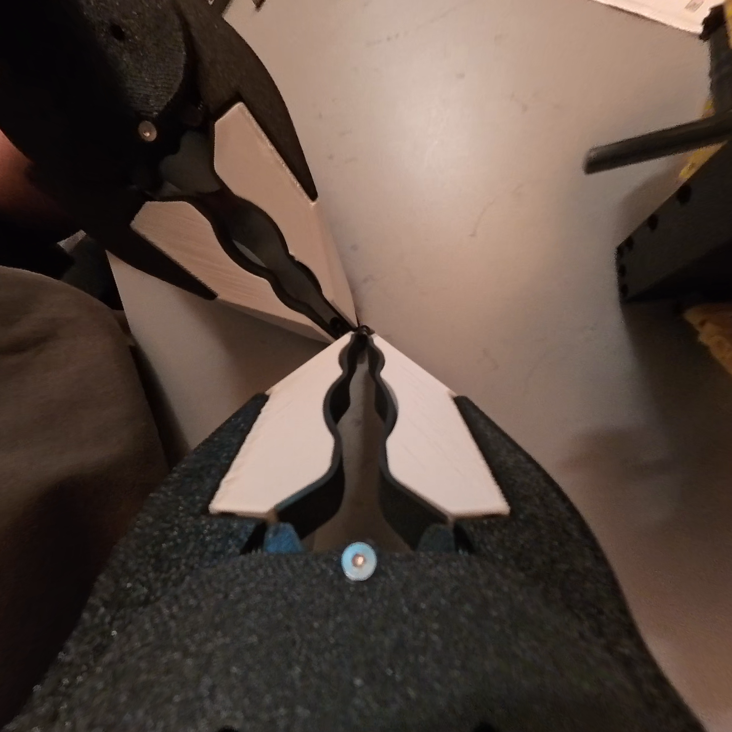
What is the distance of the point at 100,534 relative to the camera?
0.541 ft

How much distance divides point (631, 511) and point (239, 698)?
15.1cm

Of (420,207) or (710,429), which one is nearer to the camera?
(710,429)

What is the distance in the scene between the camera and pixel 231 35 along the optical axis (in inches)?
4.09

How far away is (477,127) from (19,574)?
30.2cm

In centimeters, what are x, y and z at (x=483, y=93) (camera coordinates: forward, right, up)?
(15.5, 6.0, 13.8)

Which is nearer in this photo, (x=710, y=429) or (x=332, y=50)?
(x=710, y=429)

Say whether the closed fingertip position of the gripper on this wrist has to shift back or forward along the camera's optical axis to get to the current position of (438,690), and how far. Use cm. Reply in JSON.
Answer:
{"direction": "back", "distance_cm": 11.3}

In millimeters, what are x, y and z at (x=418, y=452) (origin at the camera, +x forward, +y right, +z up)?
(77, 13, -22)

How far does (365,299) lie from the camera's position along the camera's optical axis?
6.79 inches

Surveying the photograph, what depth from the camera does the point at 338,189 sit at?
0.183 metres

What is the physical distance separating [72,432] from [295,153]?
0.633 feet

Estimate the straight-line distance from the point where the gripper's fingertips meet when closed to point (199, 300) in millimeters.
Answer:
139

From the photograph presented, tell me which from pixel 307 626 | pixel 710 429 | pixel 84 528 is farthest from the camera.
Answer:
pixel 84 528

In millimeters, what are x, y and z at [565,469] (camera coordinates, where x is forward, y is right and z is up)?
(133, 87, -45)

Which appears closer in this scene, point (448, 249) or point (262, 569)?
point (262, 569)

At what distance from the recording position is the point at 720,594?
0.113 m

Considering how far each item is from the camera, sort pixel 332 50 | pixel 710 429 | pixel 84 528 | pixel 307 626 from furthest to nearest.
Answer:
pixel 332 50
pixel 84 528
pixel 710 429
pixel 307 626

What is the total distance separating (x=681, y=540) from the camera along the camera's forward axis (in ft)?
0.387

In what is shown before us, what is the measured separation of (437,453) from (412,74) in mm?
206

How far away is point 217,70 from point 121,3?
1.09 inches

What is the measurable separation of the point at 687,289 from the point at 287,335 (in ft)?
0.598

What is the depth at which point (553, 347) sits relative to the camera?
138 mm

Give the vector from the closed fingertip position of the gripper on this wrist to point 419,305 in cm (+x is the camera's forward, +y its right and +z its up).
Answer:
(0.9, 2.8, 1.7)

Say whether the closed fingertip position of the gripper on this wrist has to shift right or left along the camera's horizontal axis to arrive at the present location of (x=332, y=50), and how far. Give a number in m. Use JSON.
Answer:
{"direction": "left", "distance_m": 0.021}

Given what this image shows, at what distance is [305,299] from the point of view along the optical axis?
187 millimetres

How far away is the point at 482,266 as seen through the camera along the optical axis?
0.151m
